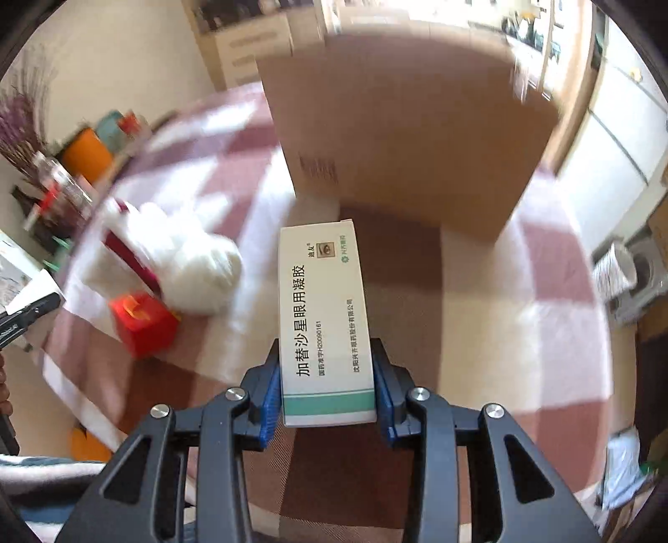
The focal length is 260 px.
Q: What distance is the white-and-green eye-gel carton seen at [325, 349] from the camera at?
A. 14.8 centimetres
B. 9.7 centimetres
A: B
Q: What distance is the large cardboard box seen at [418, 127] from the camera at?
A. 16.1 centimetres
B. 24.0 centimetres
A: A
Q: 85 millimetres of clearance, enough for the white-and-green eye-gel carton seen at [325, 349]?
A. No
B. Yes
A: B
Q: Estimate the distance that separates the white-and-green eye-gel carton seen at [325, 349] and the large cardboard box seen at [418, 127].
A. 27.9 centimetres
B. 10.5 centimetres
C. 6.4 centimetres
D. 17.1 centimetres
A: D
